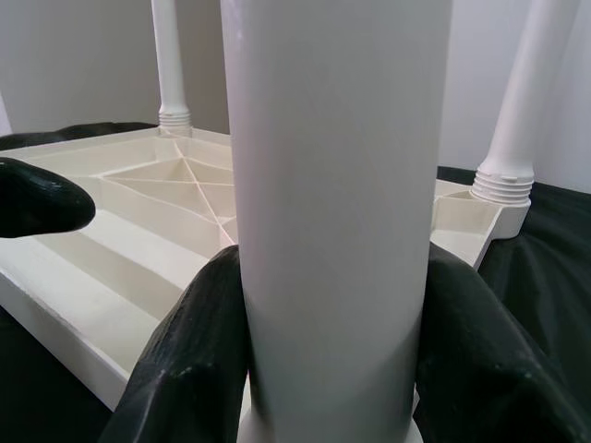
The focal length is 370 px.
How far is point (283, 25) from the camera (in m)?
0.05
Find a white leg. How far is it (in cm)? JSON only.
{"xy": [335, 83], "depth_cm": 5.4}
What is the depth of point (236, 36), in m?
0.06
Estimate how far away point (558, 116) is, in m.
0.40
